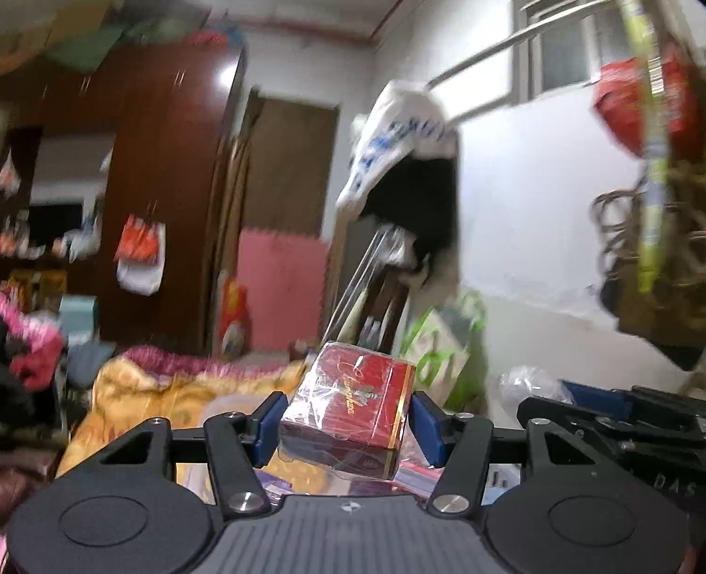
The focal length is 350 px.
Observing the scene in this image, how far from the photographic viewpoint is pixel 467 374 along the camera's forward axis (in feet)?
3.69

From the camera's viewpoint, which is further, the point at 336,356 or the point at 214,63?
the point at 214,63

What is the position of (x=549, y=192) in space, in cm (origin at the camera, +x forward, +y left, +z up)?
(86.8, -56.6, 28.6)

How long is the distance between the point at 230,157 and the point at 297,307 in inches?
51.47

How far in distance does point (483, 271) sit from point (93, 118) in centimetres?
261.1

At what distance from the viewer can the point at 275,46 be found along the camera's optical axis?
96.91 inches

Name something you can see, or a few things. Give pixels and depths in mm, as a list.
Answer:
- yellow quilt (160, 395): 909 mm

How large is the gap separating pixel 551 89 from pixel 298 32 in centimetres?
242.9

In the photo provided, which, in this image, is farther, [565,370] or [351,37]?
[351,37]

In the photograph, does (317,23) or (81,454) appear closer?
(81,454)

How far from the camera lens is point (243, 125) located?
2.50 m

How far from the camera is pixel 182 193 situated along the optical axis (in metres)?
2.01

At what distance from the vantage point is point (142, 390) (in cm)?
90.3

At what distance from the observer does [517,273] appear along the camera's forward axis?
3.204 ft

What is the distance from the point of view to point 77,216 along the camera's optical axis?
2.01m

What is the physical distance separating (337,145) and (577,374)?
257.2cm

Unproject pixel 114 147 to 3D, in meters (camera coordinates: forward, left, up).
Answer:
(1.808, 1.590, 0.994)

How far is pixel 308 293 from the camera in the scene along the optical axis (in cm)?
278.6
